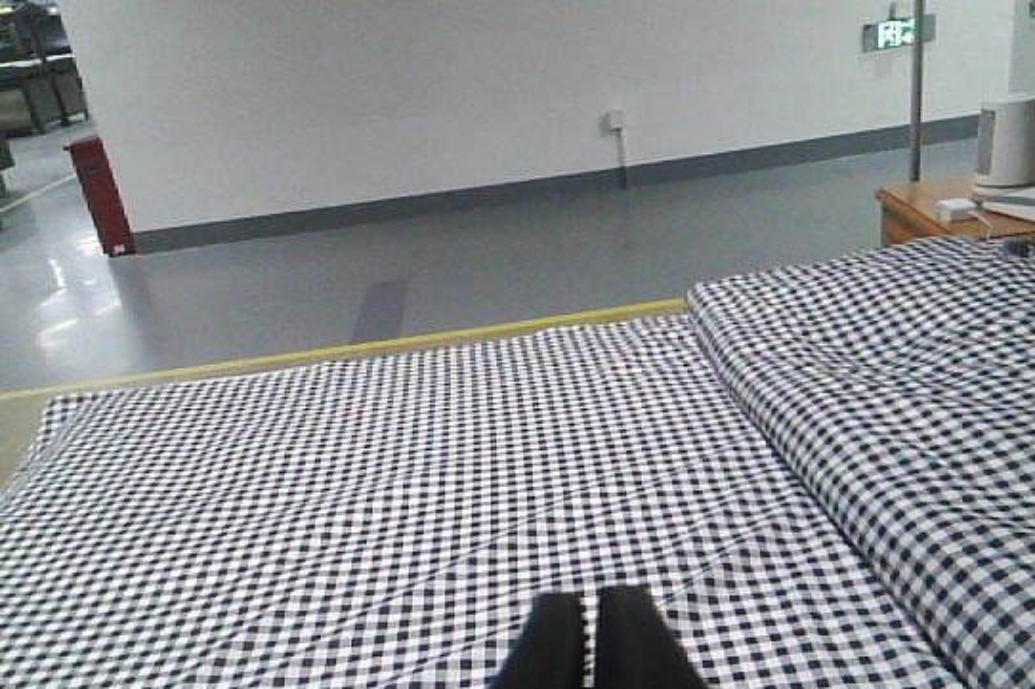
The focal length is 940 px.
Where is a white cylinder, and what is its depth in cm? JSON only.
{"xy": [1007, 144], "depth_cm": 191.8}
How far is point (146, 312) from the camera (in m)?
3.851
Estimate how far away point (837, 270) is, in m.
1.431
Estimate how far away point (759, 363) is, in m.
1.210
